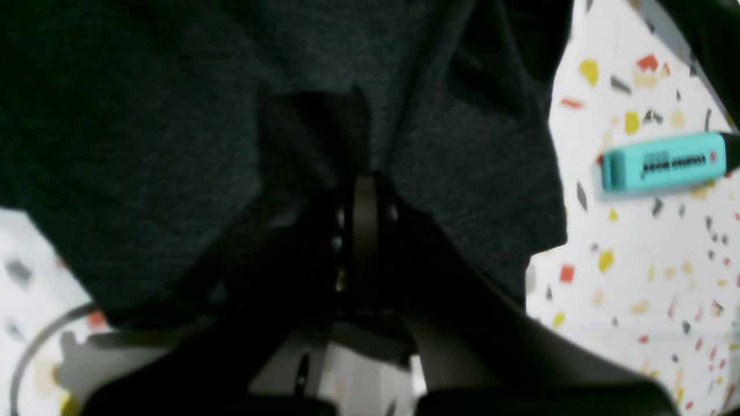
the spot at (572, 102) depth (m):
0.130
range to the spot at (642, 258) (m):
0.159
the spot at (594, 268) distance from viewpoint (m):
0.149
the spot at (731, 389) distance from lens (m):
0.205
farther from camera (the spot at (715, 115) vs the spot at (575, 173)):
spot at (715, 115)
